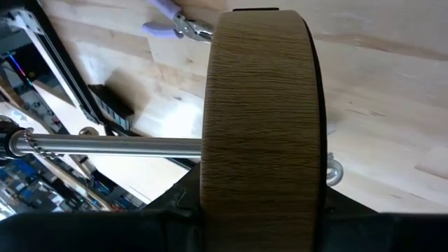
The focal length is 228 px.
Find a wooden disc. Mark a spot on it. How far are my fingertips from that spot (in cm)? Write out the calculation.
Where the fingertips would meet: at (246, 167), depth ≈ 11.0 cm
Wooden disc: at (262, 120), depth ≈ 7.1 cm
Forward = object depth - fingertip depth = 7.1 - 11.0 = -3.9 cm
Right of the fingertips ≈ 0.2 cm
Down from the fingertips ≈ -2.2 cm
Distance = √(forward² + right² + down²) = √((-3.9)² + 0.2² + (-2.2)²) = 4.5 cm
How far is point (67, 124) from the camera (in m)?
1.197
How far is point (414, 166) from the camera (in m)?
0.275
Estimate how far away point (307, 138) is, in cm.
7.0
